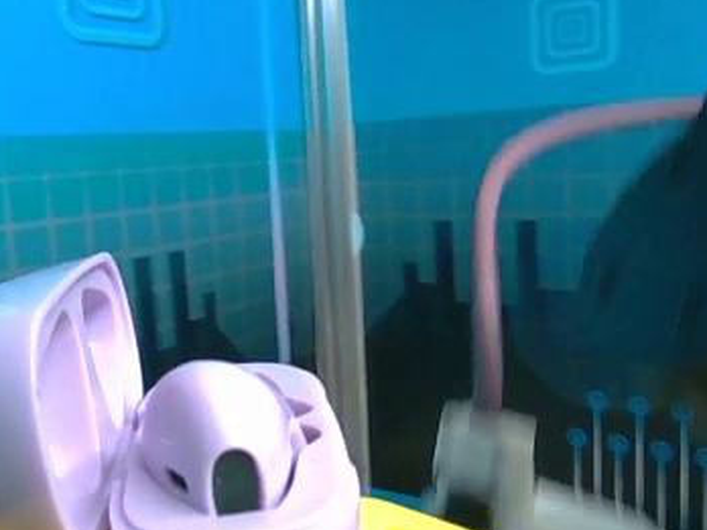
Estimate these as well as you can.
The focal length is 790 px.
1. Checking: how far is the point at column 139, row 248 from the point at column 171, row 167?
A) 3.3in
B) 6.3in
A
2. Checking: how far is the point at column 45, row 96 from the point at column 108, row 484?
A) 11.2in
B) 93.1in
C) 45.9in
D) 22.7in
D
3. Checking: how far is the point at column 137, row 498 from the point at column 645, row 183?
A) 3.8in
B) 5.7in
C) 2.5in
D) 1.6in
B
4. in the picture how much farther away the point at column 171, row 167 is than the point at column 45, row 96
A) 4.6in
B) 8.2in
A
